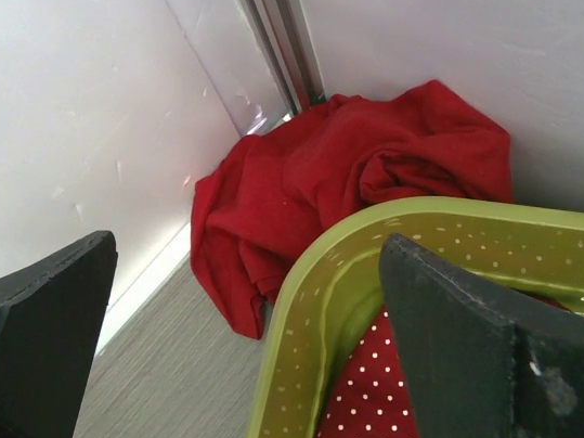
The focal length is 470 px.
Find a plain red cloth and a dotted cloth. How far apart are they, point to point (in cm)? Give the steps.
Plain red cloth: at (362, 153), depth ≈ 29.4 cm
Dotted cloth: at (368, 409), depth ≈ 29.2 cm
Offset across the image ≈ 16.0 cm
Depth offset = 29.4 − 29.2 = 0.2 cm
Distance = √(offset across the image² + depth offset²) = √(16.0² + 0.2²) = 16.0 cm
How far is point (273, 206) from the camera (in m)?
0.359
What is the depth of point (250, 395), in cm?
37.6
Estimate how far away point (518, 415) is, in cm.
7.3
